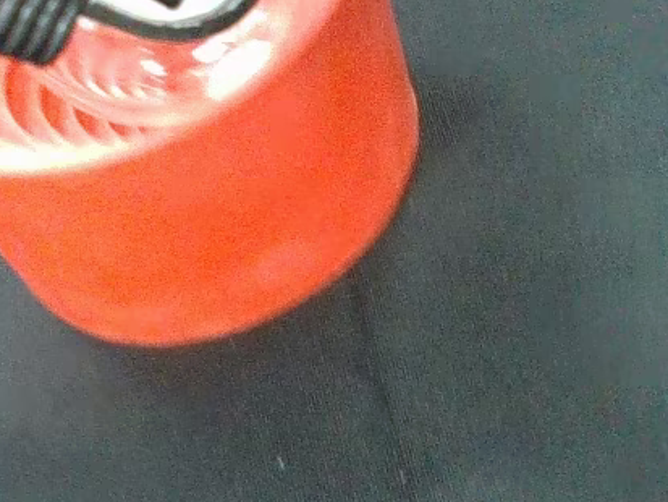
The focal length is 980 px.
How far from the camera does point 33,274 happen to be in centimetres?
18.2

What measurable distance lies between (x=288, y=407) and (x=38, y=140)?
6.6cm

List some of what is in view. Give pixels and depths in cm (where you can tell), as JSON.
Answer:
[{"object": "stand", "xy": [188, 208], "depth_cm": 15.6}, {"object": "glass bulb", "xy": [164, 49]}]

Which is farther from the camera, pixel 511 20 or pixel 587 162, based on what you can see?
pixel 511 20

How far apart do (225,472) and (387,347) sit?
3.6 cm

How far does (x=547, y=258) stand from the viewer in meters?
0.18

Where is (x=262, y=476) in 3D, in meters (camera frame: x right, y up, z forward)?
(-0.012, -0.039, 0.170)

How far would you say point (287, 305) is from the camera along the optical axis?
180 mm

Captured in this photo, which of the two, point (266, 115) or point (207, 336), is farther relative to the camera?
point (207, 336)

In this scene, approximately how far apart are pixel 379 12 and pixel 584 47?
6.1 centimetres

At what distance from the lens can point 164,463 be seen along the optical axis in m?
0.18

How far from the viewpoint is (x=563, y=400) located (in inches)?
6.53

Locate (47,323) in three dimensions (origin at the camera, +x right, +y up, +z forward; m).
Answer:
(-0.059, -0.015, 0.202)

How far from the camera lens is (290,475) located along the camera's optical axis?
0.554ft

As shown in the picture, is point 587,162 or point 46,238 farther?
point 587,162

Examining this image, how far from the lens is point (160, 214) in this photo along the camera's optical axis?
0.16 m

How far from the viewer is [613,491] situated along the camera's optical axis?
0.15 meters

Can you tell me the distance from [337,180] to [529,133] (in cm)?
5.2
